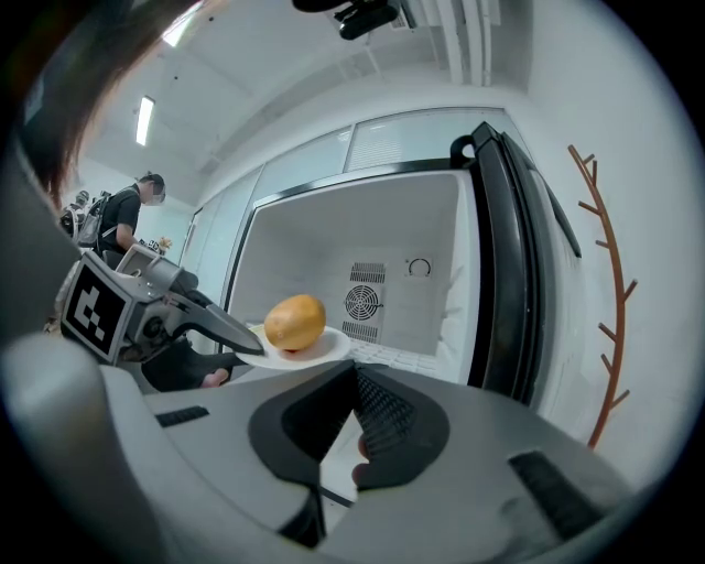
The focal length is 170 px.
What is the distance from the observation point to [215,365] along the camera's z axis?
4.87 inches

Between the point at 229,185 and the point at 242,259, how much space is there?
2659 millimetres

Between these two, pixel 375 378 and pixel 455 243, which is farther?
pixel 455 243

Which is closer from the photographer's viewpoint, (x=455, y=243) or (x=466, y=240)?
(x=466, y=240)

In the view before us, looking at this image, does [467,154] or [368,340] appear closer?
[467,154]

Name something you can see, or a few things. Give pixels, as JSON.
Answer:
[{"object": "person", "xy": [128, 219]}, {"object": "brown branch ornament", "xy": [620, 300]}, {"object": "food", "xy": [294, 323]}, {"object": "plate", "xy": [323, 350]}]

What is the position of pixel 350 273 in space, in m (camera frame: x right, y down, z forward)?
(-0.005, -0.016, 0.406)

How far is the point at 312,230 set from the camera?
349mm

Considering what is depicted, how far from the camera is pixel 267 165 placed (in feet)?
4.768

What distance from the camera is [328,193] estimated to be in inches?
8.65

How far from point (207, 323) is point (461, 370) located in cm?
22.9

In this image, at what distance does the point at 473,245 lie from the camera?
12.9 centimetres

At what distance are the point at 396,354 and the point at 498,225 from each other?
0.817 ft

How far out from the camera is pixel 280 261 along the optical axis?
359 mm

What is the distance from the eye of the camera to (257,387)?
0.065 m

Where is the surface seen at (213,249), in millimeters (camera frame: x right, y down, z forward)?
(-1660, -367, 1614)

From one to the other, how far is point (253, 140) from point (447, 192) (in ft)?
11.299

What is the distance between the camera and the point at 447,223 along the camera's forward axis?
0.693 ft
